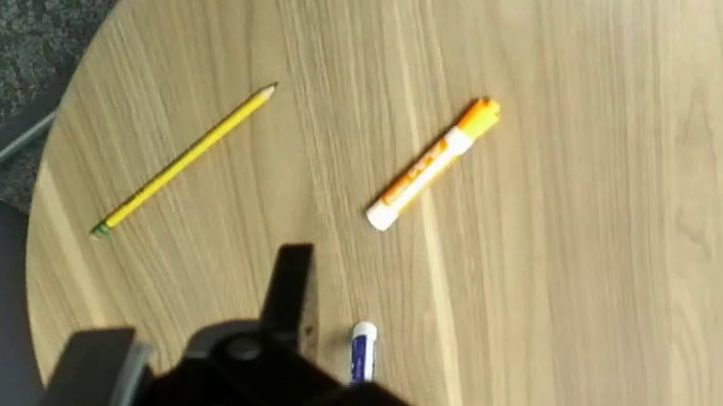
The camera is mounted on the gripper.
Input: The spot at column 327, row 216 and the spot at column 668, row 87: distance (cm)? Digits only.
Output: 24.9
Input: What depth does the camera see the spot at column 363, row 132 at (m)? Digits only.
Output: 0.526
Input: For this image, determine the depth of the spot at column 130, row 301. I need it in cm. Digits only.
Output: 60.3
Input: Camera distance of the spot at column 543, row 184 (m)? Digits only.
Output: 0.535
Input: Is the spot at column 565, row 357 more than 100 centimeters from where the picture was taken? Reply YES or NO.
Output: NO.
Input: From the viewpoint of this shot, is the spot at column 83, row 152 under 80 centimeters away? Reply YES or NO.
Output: YES.
